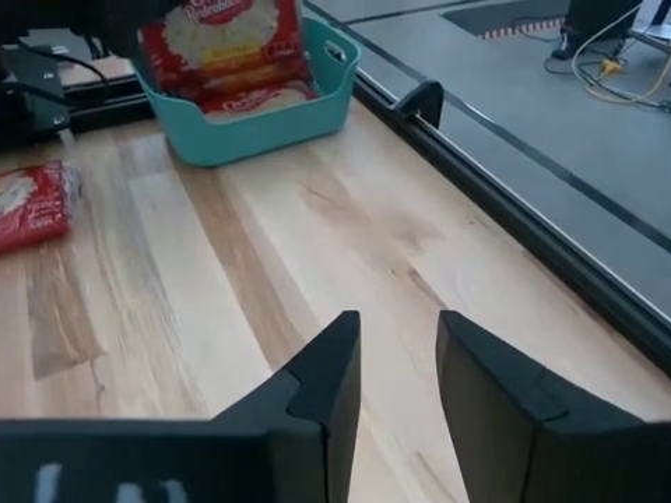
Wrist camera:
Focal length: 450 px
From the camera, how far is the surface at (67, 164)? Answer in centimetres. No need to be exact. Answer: 43 centimetres
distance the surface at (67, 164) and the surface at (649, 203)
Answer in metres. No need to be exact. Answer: 1.97 metres
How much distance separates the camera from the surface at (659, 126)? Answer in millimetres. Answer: 2136 millimetres
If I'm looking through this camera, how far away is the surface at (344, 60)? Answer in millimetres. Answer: 472 millimetres
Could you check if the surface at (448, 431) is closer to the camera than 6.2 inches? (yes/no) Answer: no
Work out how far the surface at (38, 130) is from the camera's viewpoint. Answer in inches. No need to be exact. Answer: 17 inches
